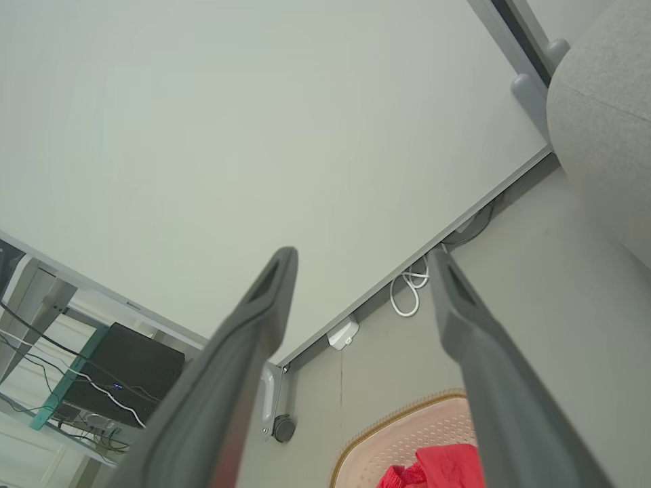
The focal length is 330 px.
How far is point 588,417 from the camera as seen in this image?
39.4 centimetres

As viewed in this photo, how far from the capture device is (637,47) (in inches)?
9.16

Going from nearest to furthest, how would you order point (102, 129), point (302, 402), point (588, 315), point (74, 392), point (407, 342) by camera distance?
point (588, 315)
point (102, 129)
point (407, 342)
point (302, 402)
point (74, 392)

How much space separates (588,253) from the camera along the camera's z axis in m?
0.519

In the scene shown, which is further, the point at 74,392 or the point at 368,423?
the point at 74,392

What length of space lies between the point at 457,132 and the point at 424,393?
1.696 feet

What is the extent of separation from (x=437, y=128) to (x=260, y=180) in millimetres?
365

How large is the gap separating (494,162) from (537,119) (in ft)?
0.365

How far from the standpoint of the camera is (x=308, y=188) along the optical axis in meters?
0.693

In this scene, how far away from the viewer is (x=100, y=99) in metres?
0.612

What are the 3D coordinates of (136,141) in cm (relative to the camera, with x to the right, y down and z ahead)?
(-34.9, -19.0, 65.2)

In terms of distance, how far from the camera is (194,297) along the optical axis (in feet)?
2.834

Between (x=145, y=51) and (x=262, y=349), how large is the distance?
655mm

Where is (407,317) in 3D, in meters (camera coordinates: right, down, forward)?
(0.201, 0.181, 0.796)

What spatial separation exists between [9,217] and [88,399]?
1202mm

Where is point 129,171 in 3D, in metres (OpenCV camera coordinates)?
(-0.380, -0.141, 0.685)

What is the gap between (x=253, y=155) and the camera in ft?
2.163

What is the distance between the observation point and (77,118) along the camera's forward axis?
0.631m

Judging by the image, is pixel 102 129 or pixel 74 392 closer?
pixel 102 129

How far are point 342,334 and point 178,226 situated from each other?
1.623 feet

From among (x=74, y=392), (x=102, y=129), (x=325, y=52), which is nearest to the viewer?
(x=325, y=52)

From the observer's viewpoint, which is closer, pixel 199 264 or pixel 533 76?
pixel 533 76

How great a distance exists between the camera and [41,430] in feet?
4.862
